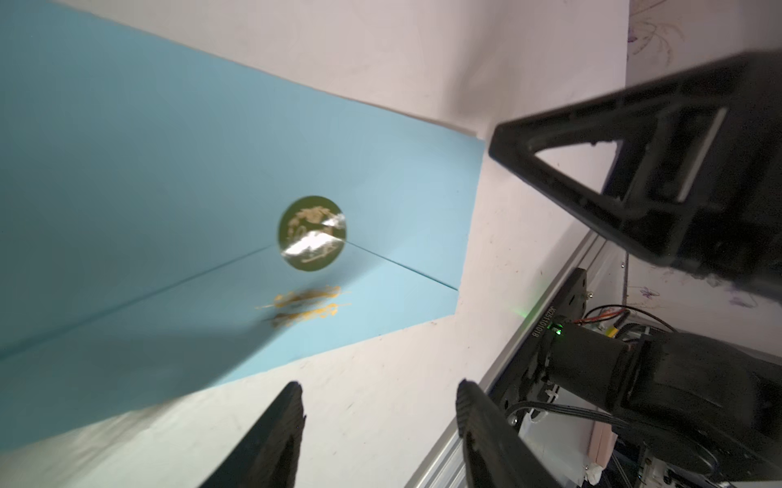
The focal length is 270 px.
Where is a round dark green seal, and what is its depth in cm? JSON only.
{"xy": [313, 231], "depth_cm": 11.7}
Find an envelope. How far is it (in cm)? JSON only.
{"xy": [164, 149], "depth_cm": 8.3}
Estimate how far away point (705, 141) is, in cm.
9.8
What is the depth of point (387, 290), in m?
0.15
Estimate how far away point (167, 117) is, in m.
0.08
